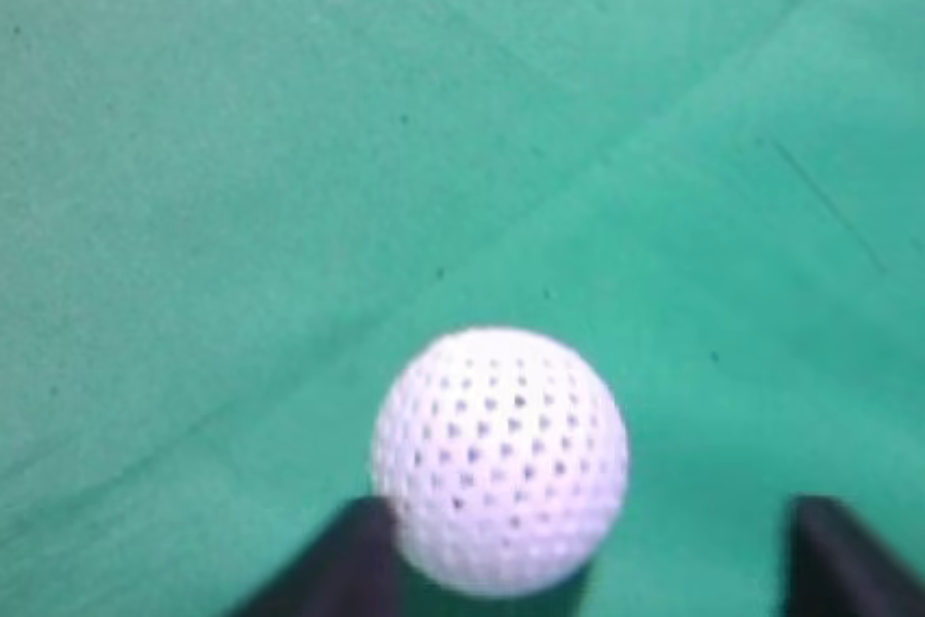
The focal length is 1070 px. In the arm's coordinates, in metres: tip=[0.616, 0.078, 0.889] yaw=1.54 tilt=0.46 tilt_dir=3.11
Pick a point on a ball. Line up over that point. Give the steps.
Ball: at (500, 461)
Where the gripper would land: (596, 534)
Gap right in the picture ~ -0.013 m
Gap up in the picture ~ 0.011 m
Picture right, in the arm's axes = (cos(yaw), sin(yaw)) = (cos(1.54), sin(1.54)) = (0.031, 1.000)
Picture up, in the arm's axes = (-sin(yaw), cos(yaw)) = (-1.000, 0.031)
Move = gap right * picture right + gap up * picture up = -0.013 * (0.031, 1.000) + 0.011 * (-1.000, 0.031) = (-0.011, -0.013) m
New position = tip + move = (0.616, 0.078) + (-0.011, -0.013) = (0.605, 0.065) m
Length of the move = sqrt((-0.011)**2 + (-0.013)**2) = 0.017 m
Lined up before the move (within 0.02 m)? 0.017 < 0.02, so yes
